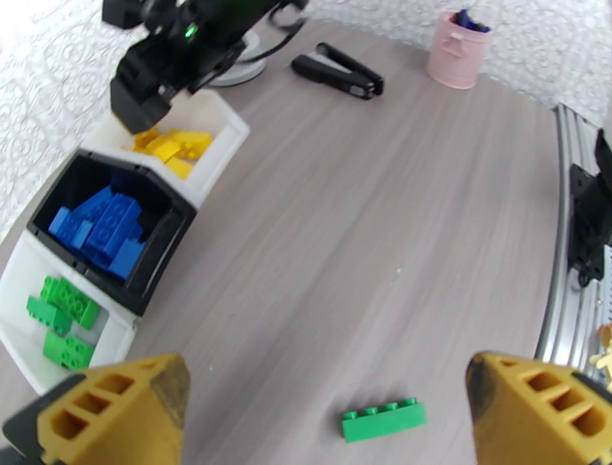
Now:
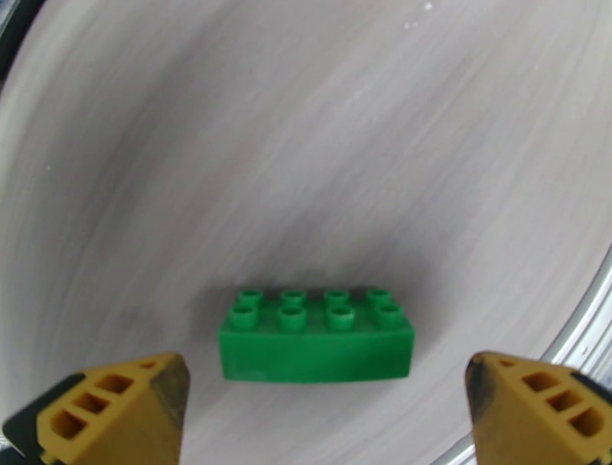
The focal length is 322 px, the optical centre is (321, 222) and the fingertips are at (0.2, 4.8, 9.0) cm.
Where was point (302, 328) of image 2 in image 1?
[377, 412]
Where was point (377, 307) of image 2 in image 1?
[408, 401]
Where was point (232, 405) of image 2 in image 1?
out of view
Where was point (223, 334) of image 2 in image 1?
[343, 422]
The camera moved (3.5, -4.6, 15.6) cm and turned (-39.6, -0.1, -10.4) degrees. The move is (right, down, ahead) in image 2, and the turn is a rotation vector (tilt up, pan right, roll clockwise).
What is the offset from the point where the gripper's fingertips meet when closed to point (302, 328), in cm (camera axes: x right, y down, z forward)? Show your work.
Same point in image 1: (377, 412)
Lens distortion: too large to triangulate
Depth by eye ~ 9.7 cm
Right of the camera = (x - centre x) * depth / focal length = (302 - 321) * 9.7 / 322 = -0.6 cm
Down from the camera = (y - centre y) * depth / focal length = (328 - 222) * 9.7 / 322 = 3.2 cm
Offset = (right, down, depth) - fingertips = (-0.6, 3.2, 9.7) - (0.2, 4.8, 9.0) = (-0.8, -1.6, 0.7) cm
Between the fingers? maybe
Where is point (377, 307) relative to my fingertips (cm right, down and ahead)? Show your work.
Same point in image 1: (408, 401)
Lens distortion: too large to triangulate
Depth by eye ~ 10.3 cm
Right of the camera = (x - centre x) * depth / focal length = (377 - 321) * 10.3 / 322 = 1.8 cm
Down from the camera = (y - centre y) * depth / focal length = (307 - 222) * 10.3 / 322 = 2.7 cm
Offset = (right, down, depth) - fingertips = (1.8, 2.7, 10.3) - (0.2, 4.8, 9.0) = (1.6, -2.1, 1.3) cm
Between the fingers? no
